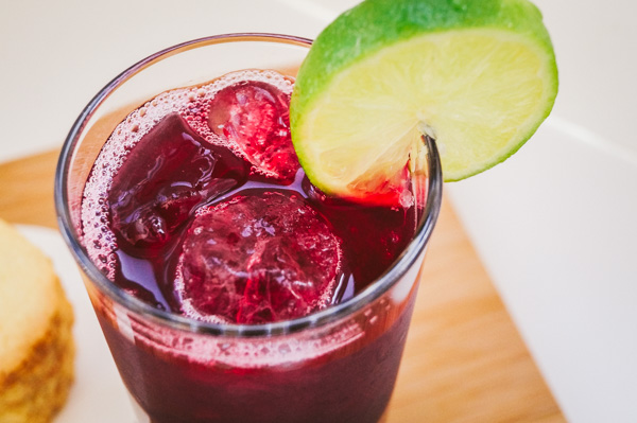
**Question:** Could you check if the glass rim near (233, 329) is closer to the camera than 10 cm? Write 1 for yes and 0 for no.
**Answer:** 0

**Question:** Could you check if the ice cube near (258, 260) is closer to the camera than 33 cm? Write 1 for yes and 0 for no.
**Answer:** 1

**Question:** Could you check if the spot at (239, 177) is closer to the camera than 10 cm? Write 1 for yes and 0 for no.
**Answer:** 0

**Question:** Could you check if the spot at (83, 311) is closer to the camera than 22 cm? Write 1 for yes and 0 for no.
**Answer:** 0

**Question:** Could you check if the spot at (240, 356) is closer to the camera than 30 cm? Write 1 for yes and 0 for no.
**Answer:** 1

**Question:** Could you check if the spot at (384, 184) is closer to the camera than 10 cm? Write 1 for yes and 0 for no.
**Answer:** 0

